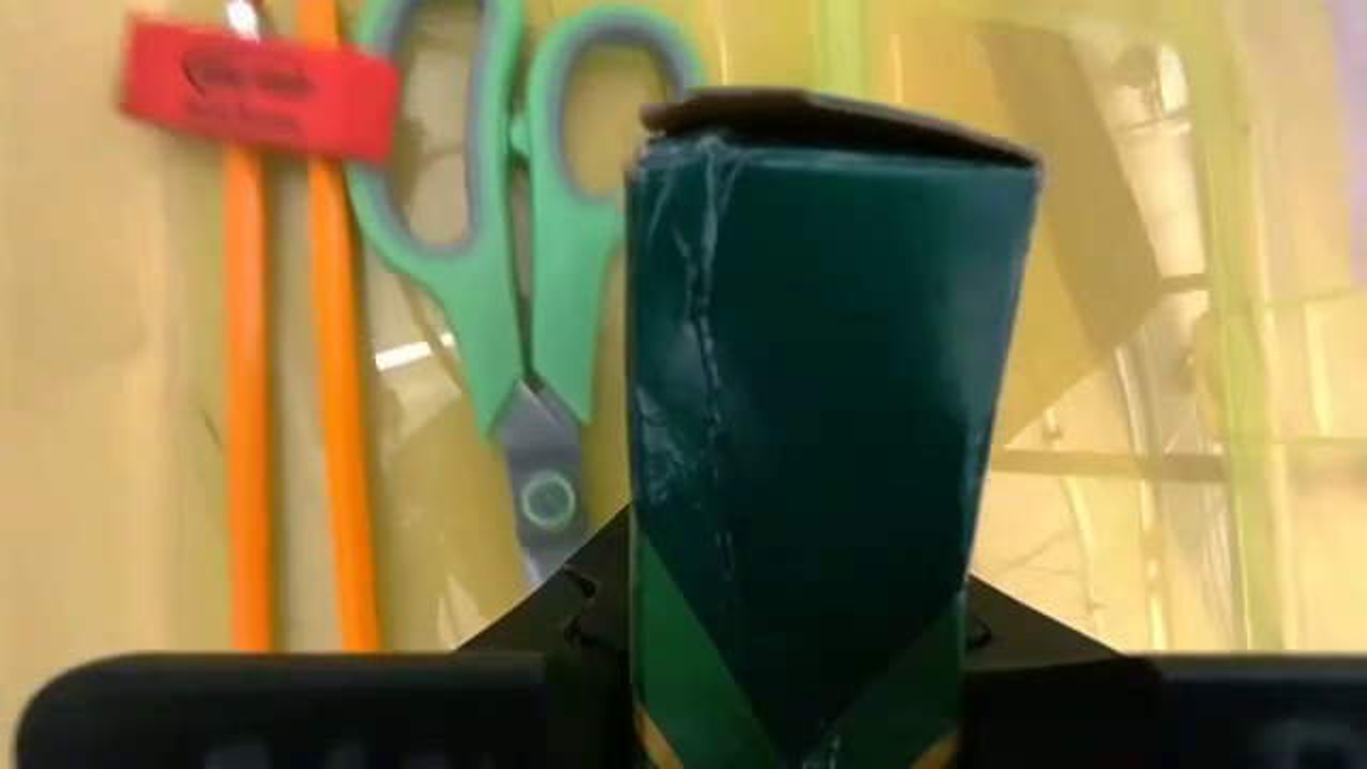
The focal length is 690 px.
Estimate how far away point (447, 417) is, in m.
0.147
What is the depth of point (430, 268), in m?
0.142
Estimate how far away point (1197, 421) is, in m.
0.180
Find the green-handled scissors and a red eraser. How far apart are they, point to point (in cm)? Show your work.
Green-handled scissors: pixel (528, 415), depth ≈ 14.4 cm
Red eraser: pixel (278, 95), depth ≈ 13.1 cm
Gap across the image ≈ 7.7 cm
Depth gap = 14.4 - 13.1 = 1.3 cm
Distance = sqrt(gap across the image^2 + depth gap^2) = sqrt(7.7^2 + 1.3^2) = 7.8 cm
